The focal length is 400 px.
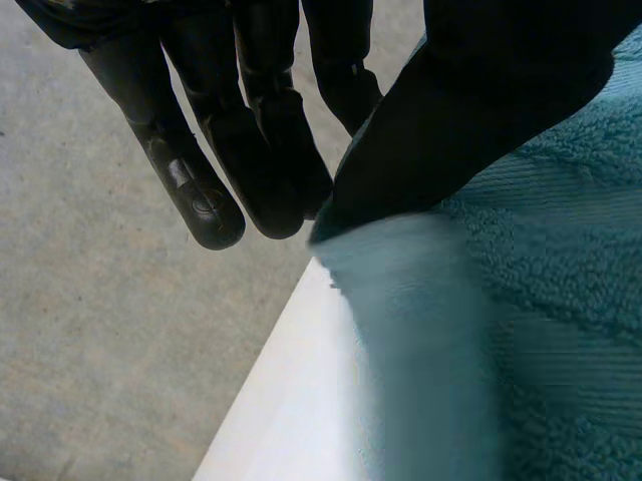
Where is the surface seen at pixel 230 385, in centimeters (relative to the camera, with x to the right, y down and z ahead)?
(-11.6, 17.9, 49.6)

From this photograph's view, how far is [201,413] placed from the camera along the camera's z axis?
0.487 meters

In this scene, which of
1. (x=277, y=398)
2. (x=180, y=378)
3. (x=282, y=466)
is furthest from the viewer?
(x=180, y=378)

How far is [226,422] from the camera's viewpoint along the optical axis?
48.0cm

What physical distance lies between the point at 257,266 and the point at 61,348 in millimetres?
239

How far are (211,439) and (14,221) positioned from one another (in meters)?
0.340

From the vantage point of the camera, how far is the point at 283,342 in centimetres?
45.8

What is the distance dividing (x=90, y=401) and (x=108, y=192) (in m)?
0.243

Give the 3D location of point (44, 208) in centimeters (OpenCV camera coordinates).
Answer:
(-31.0, -3.9, 43.7)

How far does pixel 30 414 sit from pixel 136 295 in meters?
0.169

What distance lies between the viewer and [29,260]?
1.420 feet

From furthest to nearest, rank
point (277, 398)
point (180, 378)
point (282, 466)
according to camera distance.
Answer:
1. point (180, 378)
2. point (277, 398)
3. point (282, 466)

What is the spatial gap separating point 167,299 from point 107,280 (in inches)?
2.73

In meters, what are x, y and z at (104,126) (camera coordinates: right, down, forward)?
(-0.253, -0.136, 0.455)

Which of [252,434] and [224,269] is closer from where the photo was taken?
[252,434]

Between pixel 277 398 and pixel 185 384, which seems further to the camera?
pixel 185 384

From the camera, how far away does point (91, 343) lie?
0.451 metres

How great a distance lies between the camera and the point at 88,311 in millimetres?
450

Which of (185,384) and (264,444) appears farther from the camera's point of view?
(185,384)

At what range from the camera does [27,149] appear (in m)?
0.432

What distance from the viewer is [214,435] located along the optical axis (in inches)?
19.27

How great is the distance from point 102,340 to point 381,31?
1.790ft

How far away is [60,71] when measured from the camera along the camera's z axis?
0.441 meters
